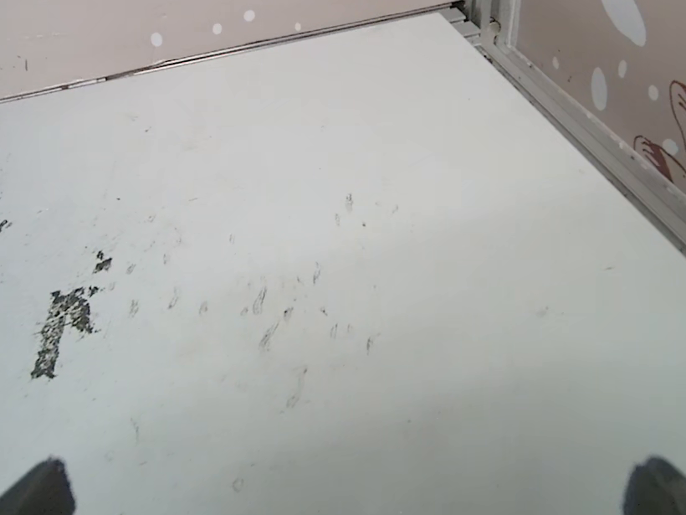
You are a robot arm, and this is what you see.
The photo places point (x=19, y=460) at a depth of 23 centimeters.
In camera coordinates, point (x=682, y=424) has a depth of 21 centimeters.
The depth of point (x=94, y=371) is 25 centimeters.
